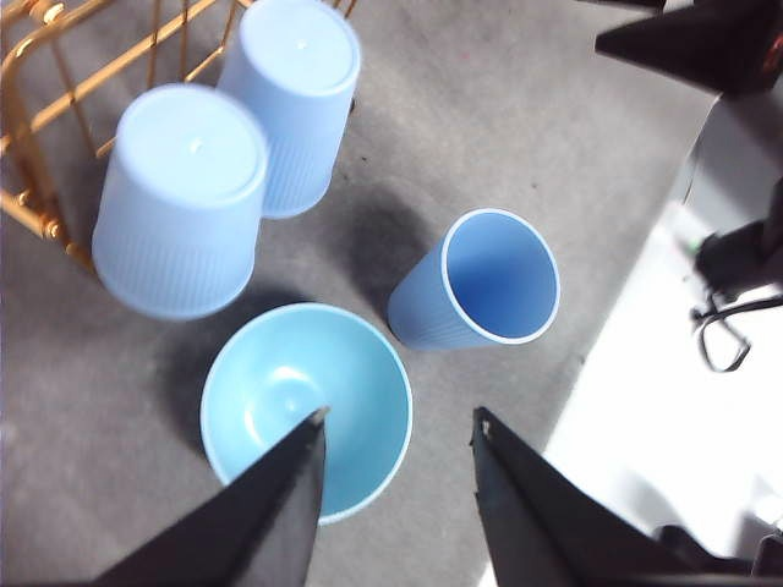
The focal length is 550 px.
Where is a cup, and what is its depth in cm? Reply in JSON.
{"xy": [480, 285], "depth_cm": 39.3}
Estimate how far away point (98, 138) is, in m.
0.359
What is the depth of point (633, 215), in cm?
55.2
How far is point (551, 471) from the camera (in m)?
0.092
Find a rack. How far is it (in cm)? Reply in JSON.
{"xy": [49, 136], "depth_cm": 34.7}
